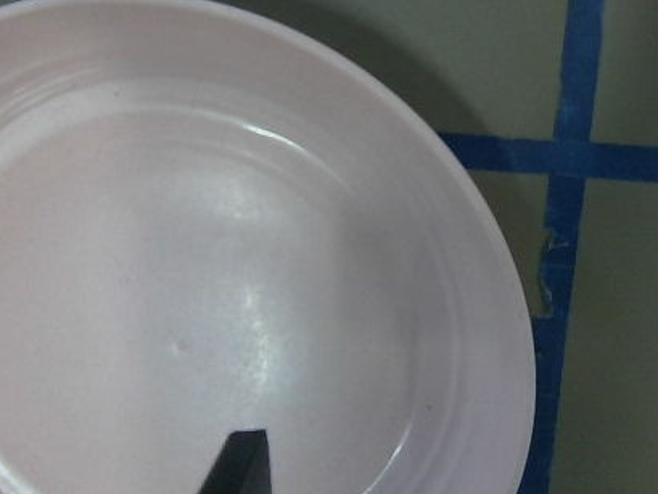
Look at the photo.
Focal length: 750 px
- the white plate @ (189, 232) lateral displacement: 79 millimetres to the left
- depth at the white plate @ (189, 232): 208 millimetres
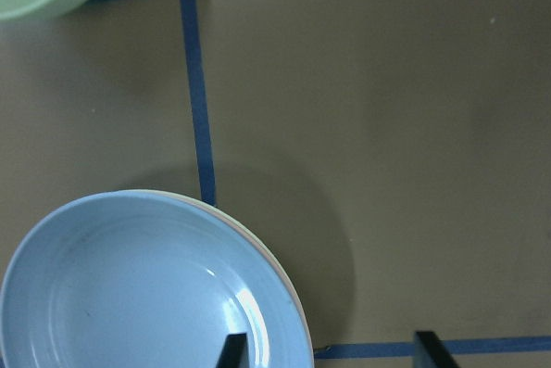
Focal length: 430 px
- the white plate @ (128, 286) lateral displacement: 124 millimetres to the left
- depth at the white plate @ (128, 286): 284 millimetres
